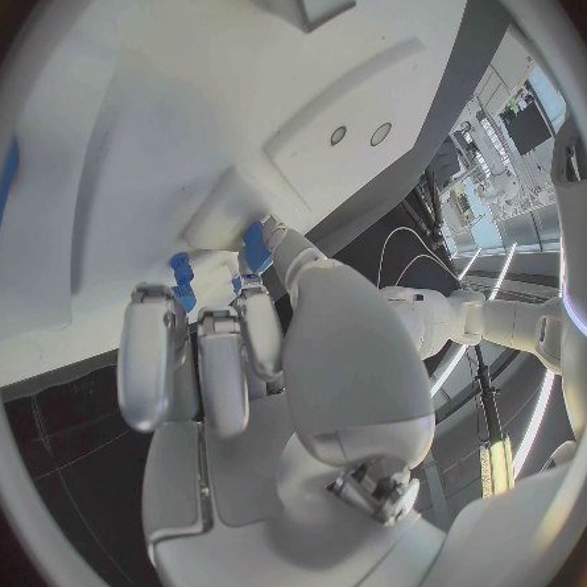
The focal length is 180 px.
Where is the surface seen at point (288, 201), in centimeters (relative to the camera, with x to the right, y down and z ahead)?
(-0.4, -6.0, 13.8)

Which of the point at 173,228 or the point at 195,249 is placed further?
the point at 195,249

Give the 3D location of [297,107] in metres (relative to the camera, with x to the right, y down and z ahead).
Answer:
(0.002, -0.074, 0.070)

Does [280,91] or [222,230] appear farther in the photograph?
[222,230]

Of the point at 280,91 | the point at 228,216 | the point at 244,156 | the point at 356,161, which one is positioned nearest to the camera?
the point at 280,91

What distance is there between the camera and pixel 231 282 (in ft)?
0.746

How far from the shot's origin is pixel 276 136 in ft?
0.258

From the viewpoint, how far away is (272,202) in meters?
0.123

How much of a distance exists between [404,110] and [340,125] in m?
0.071

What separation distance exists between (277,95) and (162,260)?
106 mm

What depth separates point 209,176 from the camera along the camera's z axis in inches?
2.98

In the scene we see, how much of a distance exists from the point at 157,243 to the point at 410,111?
0.681 ft

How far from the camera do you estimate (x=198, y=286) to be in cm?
17.2

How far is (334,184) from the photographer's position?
0.492ft

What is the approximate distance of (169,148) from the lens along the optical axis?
50 millimetres

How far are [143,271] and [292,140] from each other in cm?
11.3

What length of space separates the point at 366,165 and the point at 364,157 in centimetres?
1.7

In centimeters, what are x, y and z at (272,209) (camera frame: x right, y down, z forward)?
(-1.6, -5.1, 12.9)

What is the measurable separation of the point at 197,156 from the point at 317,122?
0.061 metres

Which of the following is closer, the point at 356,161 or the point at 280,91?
the point at 280,91

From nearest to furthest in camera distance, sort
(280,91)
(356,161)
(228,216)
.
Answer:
(280,91)
(228,216)
(356,161)

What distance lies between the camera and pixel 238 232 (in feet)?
0.409

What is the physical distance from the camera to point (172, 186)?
65mm
